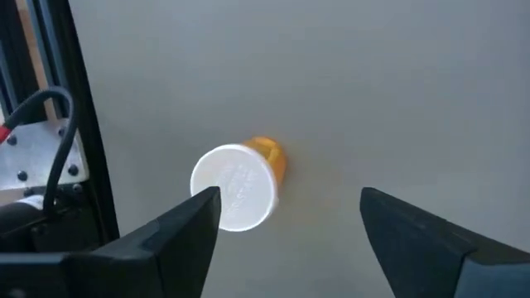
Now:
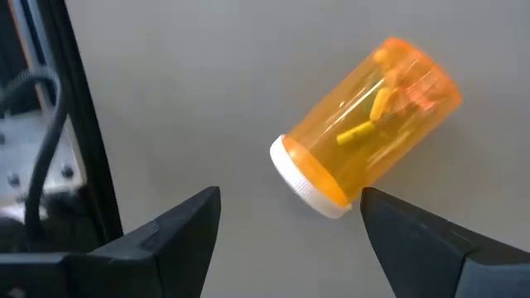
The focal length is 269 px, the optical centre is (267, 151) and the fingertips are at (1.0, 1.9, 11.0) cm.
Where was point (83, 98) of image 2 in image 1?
[88, 109]
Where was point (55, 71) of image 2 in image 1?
[66, 89]
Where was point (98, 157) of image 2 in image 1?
[99, 157]
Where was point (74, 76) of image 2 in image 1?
[80, 89]
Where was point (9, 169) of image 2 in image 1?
[21, 167]
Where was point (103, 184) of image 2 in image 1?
[102, 181]
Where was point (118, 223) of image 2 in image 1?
[113, 218]
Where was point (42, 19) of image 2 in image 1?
[55, 35]
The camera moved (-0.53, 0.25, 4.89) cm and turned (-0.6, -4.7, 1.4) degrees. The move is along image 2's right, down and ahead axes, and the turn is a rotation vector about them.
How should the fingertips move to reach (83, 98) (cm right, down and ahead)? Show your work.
Same point in image 1: (88, 109)
Lens distortion: small
With the camera's turn undone = (88, 109) rotated by (0.6, 4.7, -1.4) degrees = (117, 112)
Disparity in x = 117 - 83 = 34 px
Pixels from centre = 117 - 267 = -150 px
Depth = (focal length * move right - pixels from centre * move ahead) / disparity = (269 * (-0.53) - (-150) * 4.89) / 34 = (-142.57 - (-733.5)) / 34 = 590.93 / 34 = 17.4 cm
Right of the camera: about -12.1 cm
Down from the camera: about -3.4 cm
From the fingertips = (right, down, depth) - fingertips = (-12.1, -3.4, 17.4) - (1.0, 1.9, 11.0) = (-13.1, -5.3, 6.4) cm
Between the fingers? no
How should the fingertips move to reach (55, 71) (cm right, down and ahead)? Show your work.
Same point in image 1: (66, 89)
Lens distortion: small
With the camera's turn undone = (66, 89) rotated by (0.6, 4.7, -1.4) degrees = (97, 94)
Disparity in x = 97 - 55 = 42 px
Pixels from centre = 97 - 267 = -170 px
Depth = (focal length * move right - pixels from centre * move ahead) / disparity = (269 * (-0.53) - (-170) * 4.89) / 42 = (-142.57 - (-831.3)) / 42 = 688.73 / 42 = 16.4 cm
Right of the camera: about -13.1 cm
Down from the camera: about -4.9 cm
From the fingertips = (right, down, depth) - fingertips = (-13.1, -4.9, 16.4) - (1.0, 1.9, 11.0) = (-14.1, -6.8, 5.4) cm
Between the fingers? no
